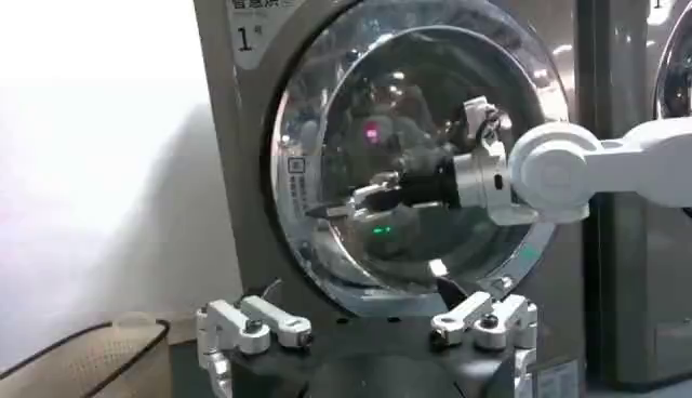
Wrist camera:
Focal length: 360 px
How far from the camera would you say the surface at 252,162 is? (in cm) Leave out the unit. 55.3
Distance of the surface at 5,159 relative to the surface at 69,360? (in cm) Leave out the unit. 70.5
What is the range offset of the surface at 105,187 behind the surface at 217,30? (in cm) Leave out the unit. 72.2
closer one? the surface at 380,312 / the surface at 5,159 surface at 380,312
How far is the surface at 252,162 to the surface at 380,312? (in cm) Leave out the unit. 31.4
